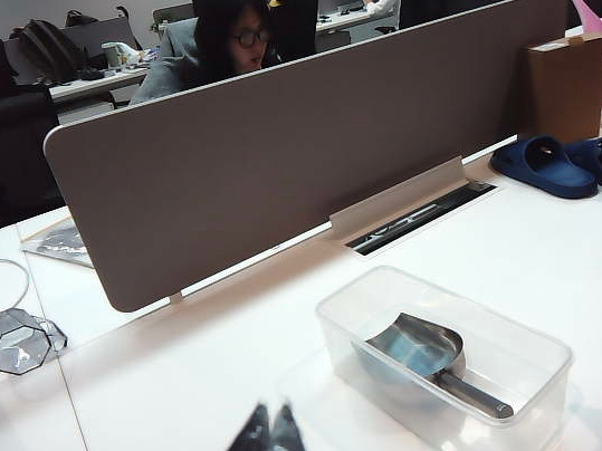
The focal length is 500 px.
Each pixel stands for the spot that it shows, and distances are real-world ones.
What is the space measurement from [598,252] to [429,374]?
419 millimetres

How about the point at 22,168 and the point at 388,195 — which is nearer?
the point at 388,195

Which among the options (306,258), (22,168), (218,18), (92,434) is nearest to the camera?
(92,434)

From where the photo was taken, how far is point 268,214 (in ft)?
3.055

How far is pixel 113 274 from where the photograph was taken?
811 mm

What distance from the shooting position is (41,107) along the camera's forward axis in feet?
7.328

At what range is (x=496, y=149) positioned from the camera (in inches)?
49.41

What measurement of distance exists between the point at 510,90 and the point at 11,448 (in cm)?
117.6

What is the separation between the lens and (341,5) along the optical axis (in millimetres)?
4978

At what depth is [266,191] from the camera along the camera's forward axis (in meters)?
0.914

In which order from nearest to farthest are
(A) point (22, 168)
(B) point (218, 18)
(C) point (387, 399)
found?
(C) point (387, 399) → (B) point (218, 18) → (A) point (22, 168)

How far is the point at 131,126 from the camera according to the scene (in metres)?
0.757

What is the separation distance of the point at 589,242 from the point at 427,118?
0.410m

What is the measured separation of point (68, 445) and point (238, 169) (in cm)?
47.1

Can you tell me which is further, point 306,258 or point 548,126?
point 548,126

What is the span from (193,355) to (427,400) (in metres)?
0.384

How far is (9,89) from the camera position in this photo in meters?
2.141

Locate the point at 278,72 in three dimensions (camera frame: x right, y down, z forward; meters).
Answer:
(-0.038, -0.260, 0.856)

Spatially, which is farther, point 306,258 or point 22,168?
point 22,168

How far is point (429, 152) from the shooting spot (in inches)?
43.58

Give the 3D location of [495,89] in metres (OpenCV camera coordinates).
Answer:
(0.448, -0.313, 1.152)

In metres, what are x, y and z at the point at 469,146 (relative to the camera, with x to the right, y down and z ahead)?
(0.395, -0.185, 1.170)

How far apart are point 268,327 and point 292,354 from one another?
78 mm
